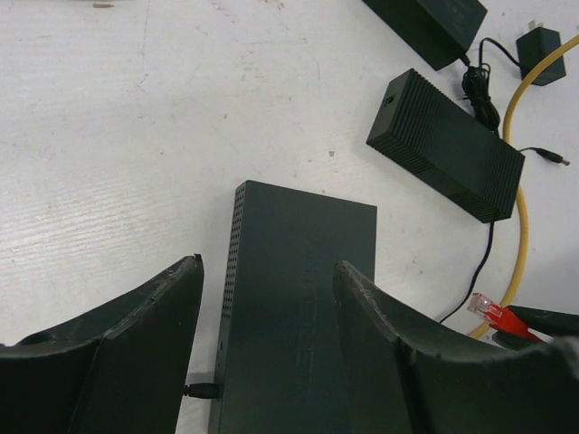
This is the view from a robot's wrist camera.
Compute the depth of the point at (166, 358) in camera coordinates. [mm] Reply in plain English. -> It's about 105 mm away.
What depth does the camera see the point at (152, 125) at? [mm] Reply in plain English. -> Approximately 252 mm.
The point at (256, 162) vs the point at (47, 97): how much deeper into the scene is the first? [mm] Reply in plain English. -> Around 48 mm deeper.
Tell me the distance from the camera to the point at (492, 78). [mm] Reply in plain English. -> It's 396 mm away.
